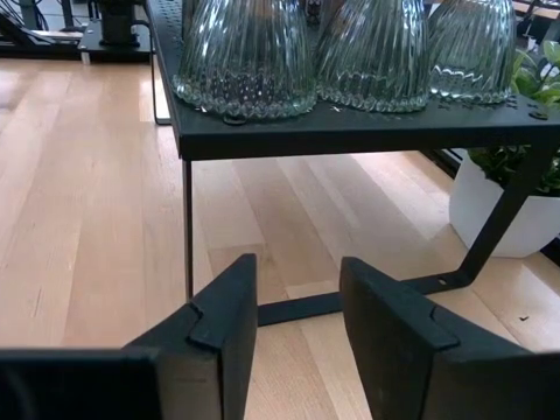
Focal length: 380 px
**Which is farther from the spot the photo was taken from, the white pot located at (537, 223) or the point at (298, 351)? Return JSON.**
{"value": "white pot located at (537, 223)"}

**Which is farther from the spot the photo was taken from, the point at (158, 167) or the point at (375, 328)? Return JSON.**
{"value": "point at (158, 167)"}

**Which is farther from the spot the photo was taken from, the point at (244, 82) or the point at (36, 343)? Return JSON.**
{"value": "point at (36, 343)"}

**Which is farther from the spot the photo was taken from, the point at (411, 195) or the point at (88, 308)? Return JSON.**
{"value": "point at (411, 195)"}

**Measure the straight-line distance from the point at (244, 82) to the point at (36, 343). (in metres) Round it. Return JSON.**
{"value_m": 0.19}

